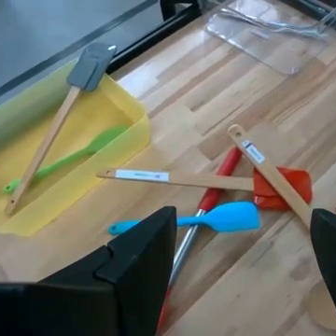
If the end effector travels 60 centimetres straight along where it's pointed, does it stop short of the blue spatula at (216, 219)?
no
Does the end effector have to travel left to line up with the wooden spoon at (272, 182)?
no
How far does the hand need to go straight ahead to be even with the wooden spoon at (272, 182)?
29.1 centimetres
